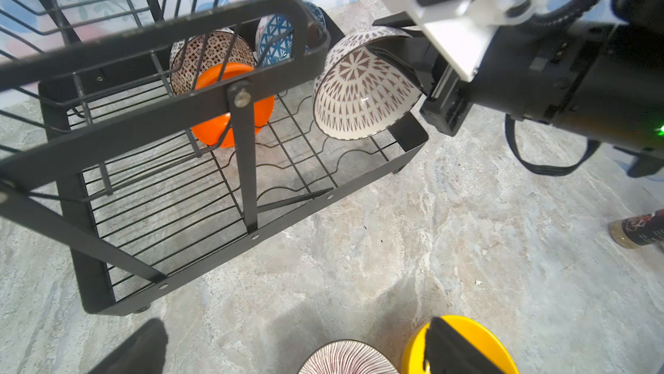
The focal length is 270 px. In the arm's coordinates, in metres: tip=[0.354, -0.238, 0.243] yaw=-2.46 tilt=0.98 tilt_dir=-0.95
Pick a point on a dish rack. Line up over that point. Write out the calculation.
Dish rack: pixel (24, 79)
Where the gripper would land: (275, 336)
Gap right in the picture ≈ -0.079 m
Gap up in the picture ≈ 0.058 m
Picture right, in the arm's axes = (cos(yaw), sin(yaw)) = (cos(-2.46), sin(-2.46)) = (-0.777, -0.630)
Picture up, in the arm's axes = (-sin(yaw), cos(yaw)) = (0.630, -0.777)
Move = gap right × picture right + gap up × picture up = -0.079 × (-0.777, -0.630) + 0.058 × (0.630, -0.777) = (0.098, 0.005) m
Target = tip + move = (0.354, -0.238) + (0.098, 0.005) = (0.452, -0.233) m
Length of the move = √(0.098² + 0.005²) = 0.098 m
Lined up before moving (within 0.02 m)? 0.098 ≥ 0.02, so no
